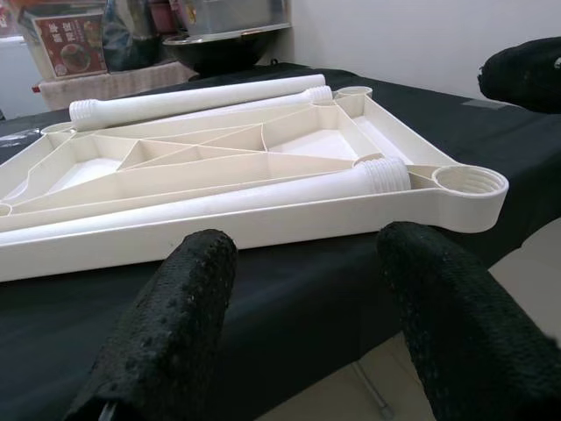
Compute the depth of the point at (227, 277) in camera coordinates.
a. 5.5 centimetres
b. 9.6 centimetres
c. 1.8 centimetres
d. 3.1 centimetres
b. 9.6 centimetres

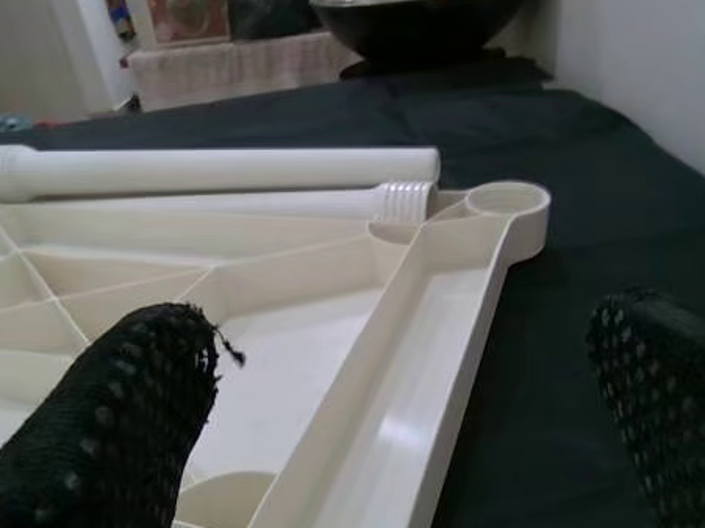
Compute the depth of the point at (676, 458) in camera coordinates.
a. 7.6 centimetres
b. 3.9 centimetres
a. 7.6 centimetres

